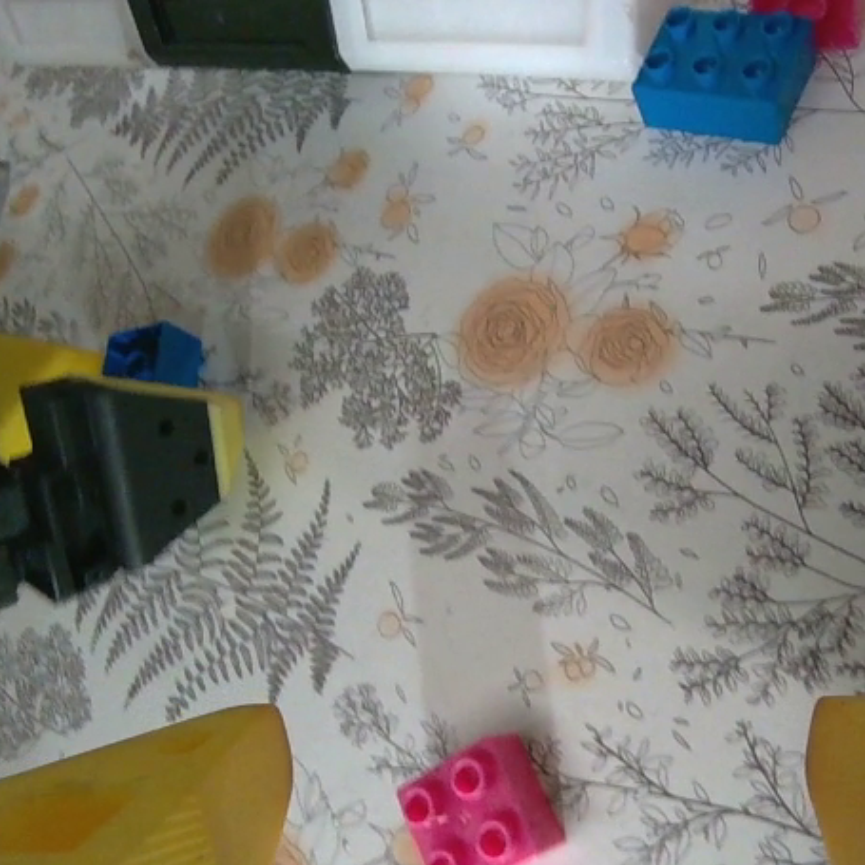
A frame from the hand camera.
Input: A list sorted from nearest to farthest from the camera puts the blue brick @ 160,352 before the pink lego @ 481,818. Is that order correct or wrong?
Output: wrong
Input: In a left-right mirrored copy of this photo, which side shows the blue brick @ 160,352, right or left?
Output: right
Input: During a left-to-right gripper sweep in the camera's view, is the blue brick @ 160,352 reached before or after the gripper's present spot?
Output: before
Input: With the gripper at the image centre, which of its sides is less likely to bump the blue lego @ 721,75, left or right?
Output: left
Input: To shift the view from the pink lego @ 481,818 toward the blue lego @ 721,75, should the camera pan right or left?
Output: right
